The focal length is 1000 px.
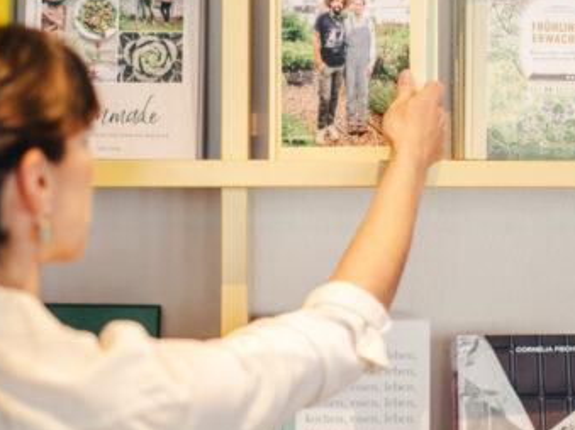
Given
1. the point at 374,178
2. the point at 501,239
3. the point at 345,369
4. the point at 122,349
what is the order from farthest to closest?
the point at 501,239, the point at 374,178, the point at 345,369, the point at 122,349

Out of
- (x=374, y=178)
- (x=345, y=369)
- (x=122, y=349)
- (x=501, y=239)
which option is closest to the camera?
(x=122, y=349)

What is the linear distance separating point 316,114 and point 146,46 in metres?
0.30

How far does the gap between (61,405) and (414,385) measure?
2.34 feet

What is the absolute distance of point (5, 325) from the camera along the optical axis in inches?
37.3

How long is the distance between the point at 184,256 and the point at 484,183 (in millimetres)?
537

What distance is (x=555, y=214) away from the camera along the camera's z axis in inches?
65.6

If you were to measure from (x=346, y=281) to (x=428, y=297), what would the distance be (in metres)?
0.49

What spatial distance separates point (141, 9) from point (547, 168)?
67 cm

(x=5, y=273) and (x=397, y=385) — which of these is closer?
(x=5, y=273)

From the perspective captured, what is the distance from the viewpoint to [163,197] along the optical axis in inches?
65.7

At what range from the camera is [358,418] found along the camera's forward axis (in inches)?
59.7

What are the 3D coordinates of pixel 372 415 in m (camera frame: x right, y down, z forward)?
(0.13, 0.30, 1.52)

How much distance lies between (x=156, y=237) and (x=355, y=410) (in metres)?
0.44

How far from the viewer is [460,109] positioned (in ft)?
4.96

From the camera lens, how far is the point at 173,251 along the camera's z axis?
167cm

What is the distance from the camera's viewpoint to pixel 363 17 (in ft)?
4.78

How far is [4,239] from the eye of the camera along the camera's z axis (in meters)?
0.97

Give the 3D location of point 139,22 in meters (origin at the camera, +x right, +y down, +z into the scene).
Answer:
(-0.23, -0.30, 1.57)

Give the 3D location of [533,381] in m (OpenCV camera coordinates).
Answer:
(0.37, 0.25, 1.51)

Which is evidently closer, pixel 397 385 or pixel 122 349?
pixel 122 349

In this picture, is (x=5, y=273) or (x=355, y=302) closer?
(x=5, y=273)

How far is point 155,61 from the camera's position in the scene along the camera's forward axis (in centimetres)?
157
